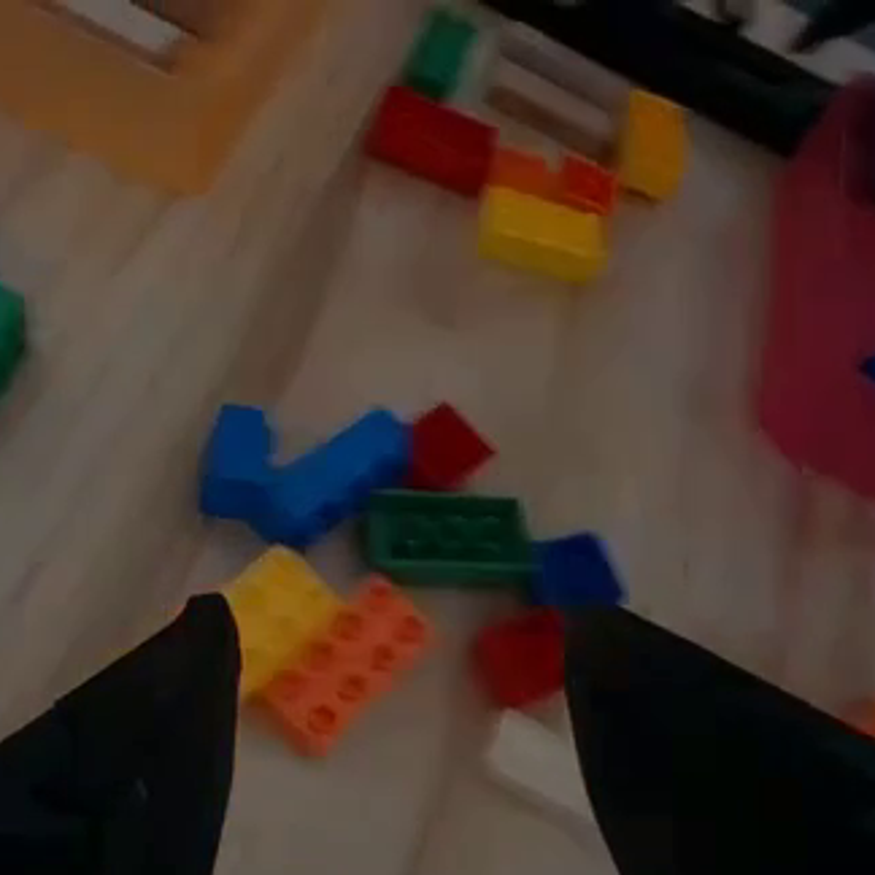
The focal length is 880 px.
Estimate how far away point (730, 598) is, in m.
0.395
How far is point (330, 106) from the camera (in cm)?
47.3
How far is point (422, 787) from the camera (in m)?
0.318
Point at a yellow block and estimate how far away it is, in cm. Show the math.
Position in the image: (538, 233)
Edge pixels: (482, 218), (604, 255)
Apparent size = sqrt((604 - 482)^2 + (255 - 218)^2) = 127 px
Real size ≈ 6.5 cm
Depth = focal length * real size / apparent size = 880 * 6.5 / 127 = 45.0 cm
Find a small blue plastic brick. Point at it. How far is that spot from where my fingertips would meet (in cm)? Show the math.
Where the fingertips would meet: pixel (413, 647), depth ≈ 11.0 cm
Small blue plastic brick: pixel (239, 444), depth ≈ 32.5 cm
Forward = object depth - fingertip depth = 32.5 - 11.0 = 21.5 cm
Right of the fingertips ≈ -4.5 cm
Down from the fingertips ≈ -3.8 cm
Total distance = sqrt(forward^2 + right^2 + down^2) = sqrt(21.5^2 + (-4.5)^2 + (-3.8)^2) = 22.3 cm
